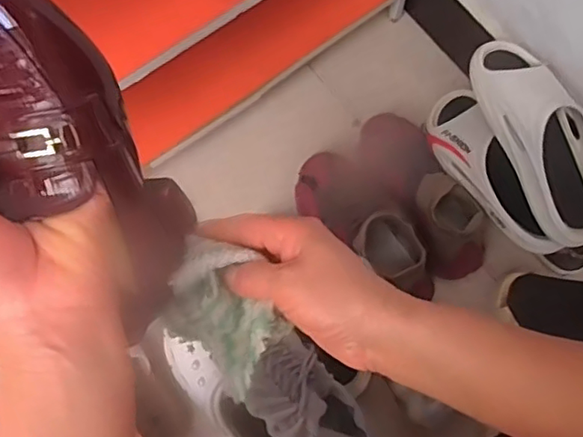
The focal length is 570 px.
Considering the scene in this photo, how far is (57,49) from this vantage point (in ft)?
0.874

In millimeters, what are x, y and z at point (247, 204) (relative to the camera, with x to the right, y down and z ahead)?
(-68, -21, 882)

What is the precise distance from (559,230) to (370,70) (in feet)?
1.321

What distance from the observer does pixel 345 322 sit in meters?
0.291

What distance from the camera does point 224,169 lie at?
2.863ft

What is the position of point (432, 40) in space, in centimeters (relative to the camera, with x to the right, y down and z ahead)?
(22.5, -28.3, 91.4)

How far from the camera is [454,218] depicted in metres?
0.738

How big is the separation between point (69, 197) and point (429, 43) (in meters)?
0.768

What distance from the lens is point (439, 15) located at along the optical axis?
0.858m

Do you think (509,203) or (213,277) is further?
(509,203)

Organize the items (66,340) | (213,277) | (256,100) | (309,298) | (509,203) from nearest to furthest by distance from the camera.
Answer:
1. (66,340)
2. (309,298)
3. (213,277)
4. (509,203)
5. (256,100)

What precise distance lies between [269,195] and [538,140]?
0.401m

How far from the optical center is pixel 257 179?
0.881 m

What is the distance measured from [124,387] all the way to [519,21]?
0.690 meters

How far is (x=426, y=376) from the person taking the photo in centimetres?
29.3

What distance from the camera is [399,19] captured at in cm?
92.8

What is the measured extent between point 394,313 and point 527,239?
1.544 ft

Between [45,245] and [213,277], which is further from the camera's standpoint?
[213,277]

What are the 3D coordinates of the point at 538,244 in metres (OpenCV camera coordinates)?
(0.300, 0.031, 0.679)

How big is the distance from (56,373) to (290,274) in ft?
0.396

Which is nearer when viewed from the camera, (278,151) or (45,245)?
(45,245)

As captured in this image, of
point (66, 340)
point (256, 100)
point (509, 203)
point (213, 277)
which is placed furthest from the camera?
point (256, 100)

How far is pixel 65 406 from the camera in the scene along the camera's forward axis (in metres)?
0.252
